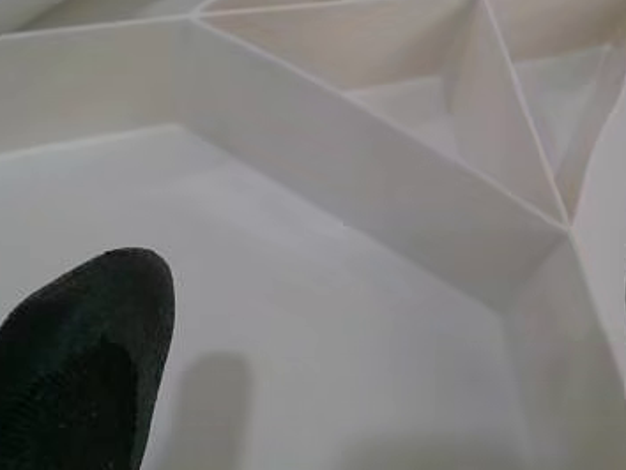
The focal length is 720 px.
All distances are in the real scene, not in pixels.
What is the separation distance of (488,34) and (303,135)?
0.231ft

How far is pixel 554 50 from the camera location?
0.235m

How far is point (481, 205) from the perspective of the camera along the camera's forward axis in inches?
6.45

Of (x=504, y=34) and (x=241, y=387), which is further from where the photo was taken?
(x=504, y=34)

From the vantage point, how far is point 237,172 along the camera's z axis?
18.7 centimetres

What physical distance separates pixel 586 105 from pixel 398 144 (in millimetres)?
95

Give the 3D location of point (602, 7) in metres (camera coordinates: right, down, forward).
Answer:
(0.099, -0.078, 0.238)

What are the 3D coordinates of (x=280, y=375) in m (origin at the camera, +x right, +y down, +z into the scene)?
(-0.007, 0.030, 0.156)

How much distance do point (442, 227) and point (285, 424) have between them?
5.9cm

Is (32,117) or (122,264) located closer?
(122,264)

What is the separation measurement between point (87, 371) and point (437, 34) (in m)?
0.162

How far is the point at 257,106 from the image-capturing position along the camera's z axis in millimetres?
176

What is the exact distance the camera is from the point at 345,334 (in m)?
0.166

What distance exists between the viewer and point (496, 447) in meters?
0.158

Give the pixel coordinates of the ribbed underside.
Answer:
[483,78]

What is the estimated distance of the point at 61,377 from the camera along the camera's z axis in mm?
70

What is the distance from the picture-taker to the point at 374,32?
0.194 m
